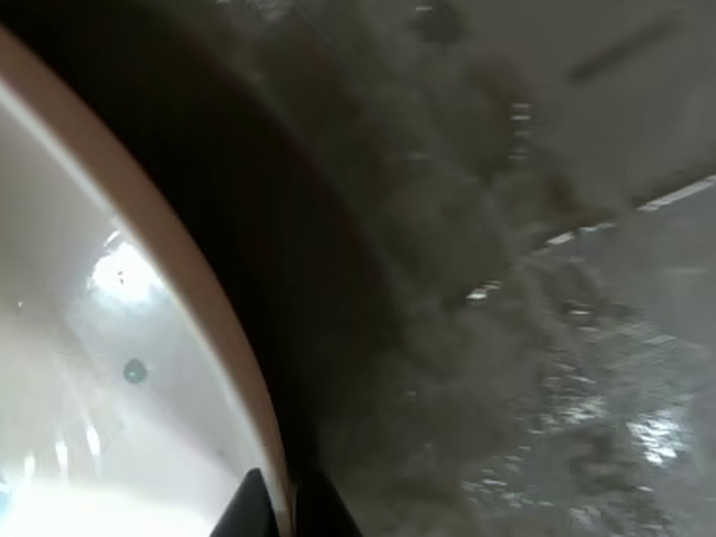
> What distance is the spot at pixel <457, 357> from the camera at (cm)? Just the number.
8.1
> How much farther from the viewer is the spot at pixel <141, 412> than the spot at pixel <555, 79> (cm)? Just the number.
2.9
> So how far is the spot at pixel <457, 357> from the spot at pixel <320, 64> (cm)? Just the number.
4.0
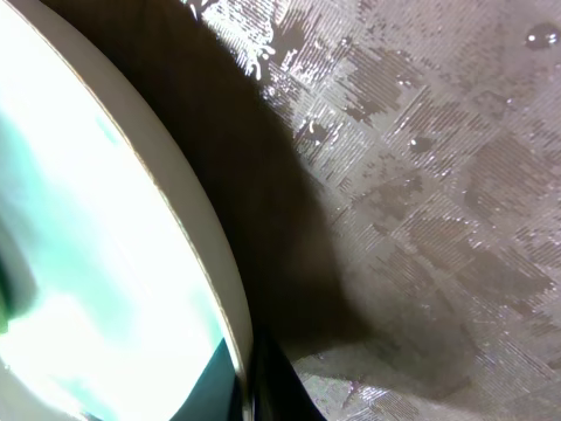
> What distance is the spot at pixel <379, 49> from the camera at (cm)? Just the number.
5.9
> So how far is the spot at pixel <544, 319> from the spot at pixel <379, 49> (cm)? Just the number.
5.1
